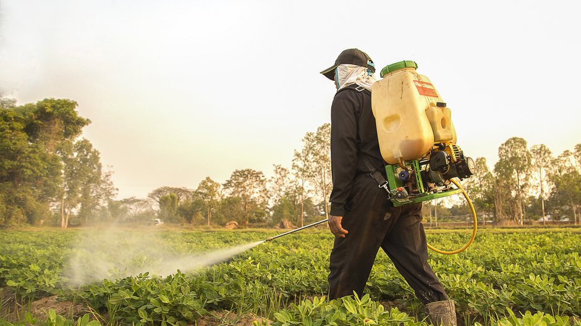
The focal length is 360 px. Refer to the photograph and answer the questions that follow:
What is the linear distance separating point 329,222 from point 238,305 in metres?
1.11

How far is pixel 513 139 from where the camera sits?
42.1m

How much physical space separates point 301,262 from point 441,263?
1.88 m

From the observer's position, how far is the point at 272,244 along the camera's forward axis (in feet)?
39.5

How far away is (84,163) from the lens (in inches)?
562

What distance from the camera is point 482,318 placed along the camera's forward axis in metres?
2.96

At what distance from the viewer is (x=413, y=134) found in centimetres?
229

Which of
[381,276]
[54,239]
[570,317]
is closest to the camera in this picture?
[570,317]

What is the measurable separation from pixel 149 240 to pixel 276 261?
2.77m

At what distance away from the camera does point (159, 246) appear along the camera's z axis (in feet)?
23.4

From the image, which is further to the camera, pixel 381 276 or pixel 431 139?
pixel 381 276

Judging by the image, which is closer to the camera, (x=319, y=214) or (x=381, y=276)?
(x=381, y=276)

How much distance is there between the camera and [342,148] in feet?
8.55

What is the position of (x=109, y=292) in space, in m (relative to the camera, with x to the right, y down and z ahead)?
(-1.46, 1.04, 2.94)

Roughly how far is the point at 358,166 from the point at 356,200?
26cm

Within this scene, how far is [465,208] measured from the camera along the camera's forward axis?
53.5 metres

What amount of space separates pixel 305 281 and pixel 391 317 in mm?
1971

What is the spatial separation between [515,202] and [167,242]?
145 ft

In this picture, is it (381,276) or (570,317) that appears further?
(381,276)

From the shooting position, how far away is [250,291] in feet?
10.6

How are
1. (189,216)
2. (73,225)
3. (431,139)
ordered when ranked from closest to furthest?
(431,139) → (73,225) → (189,216)

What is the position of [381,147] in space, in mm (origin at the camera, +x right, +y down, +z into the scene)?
(613, -106, 2453)

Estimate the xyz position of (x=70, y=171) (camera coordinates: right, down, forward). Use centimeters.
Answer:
(-1032, 42, 1714)
